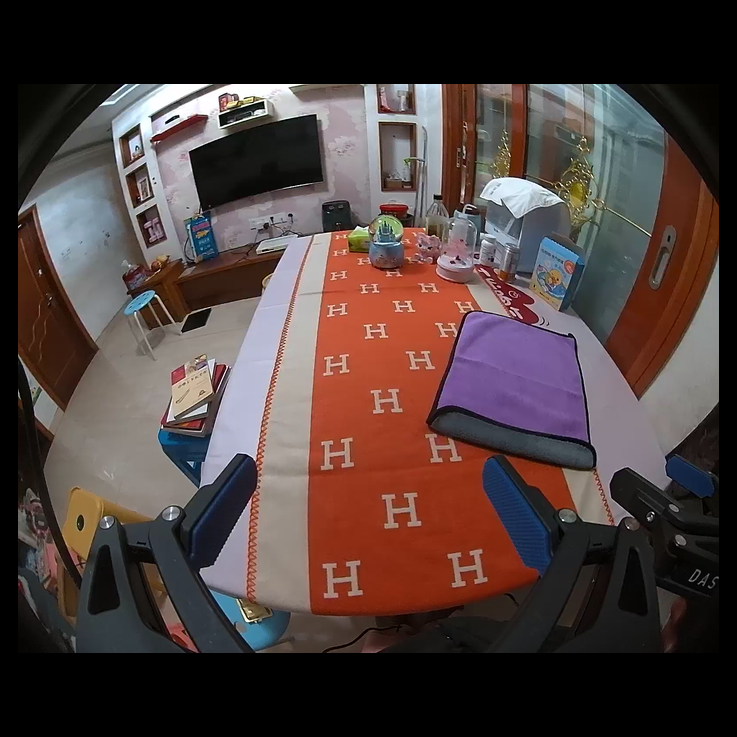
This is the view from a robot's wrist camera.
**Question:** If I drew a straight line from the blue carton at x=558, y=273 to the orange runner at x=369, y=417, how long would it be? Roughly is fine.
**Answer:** 63 centimetres

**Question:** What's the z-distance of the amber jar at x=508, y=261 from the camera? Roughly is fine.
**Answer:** 65 centimetres

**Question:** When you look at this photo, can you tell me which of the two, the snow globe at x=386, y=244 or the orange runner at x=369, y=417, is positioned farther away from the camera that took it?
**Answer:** the snow globe

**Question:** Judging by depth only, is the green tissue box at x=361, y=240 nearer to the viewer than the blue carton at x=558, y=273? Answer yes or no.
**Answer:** no

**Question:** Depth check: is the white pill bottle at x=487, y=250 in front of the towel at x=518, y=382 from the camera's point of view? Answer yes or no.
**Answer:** no

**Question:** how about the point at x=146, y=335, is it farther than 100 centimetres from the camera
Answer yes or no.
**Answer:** yes

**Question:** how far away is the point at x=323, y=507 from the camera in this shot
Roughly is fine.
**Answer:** 32 centimetres

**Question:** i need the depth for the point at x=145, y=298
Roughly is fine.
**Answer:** 150 centimetres

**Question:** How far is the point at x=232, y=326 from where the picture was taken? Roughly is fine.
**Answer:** 188 centimetres

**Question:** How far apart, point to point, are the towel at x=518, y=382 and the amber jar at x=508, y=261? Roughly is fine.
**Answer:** 43 centimetres

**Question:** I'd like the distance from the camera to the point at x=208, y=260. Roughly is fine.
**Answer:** 202 centimetres

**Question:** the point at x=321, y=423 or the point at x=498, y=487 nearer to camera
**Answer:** the point at x=498, y=487

